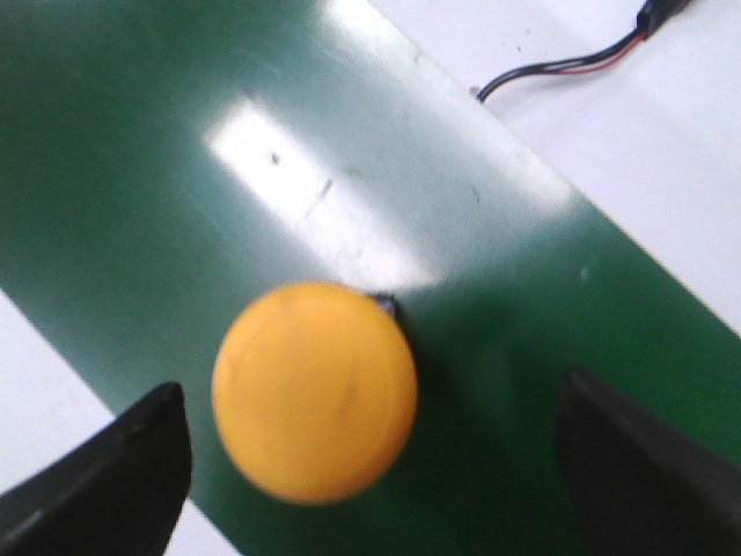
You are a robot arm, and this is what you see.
Prompt: To have a horizontal scan of the image reach the yellow button at x=315, y=379 before the small black connector at x=646, y=17, should it begin at the left or right edge?
A: left B: right
Response: A

Prompt: With x increasing rightward in the image, would sorting the list [the yellow button at x=315, y=379, the small black connector at x=646, y=17] by ascending x leave it unchanged?
A: yes B: no
Response: A

Prompt: Using top-left origin pixel coordinates, which of the small black connector at x=646, y=17 or the yellow button at x=315, y=379 has the maximum vertical coordinate?
A: the small black connector B: the yellow button
Response: B

Prompt: Pulled directly away from the camera, would the small black connector at x=646, y=17 lead the way ahead of the yellow button at x=315, y=379?
A: no B: yes
Response: B

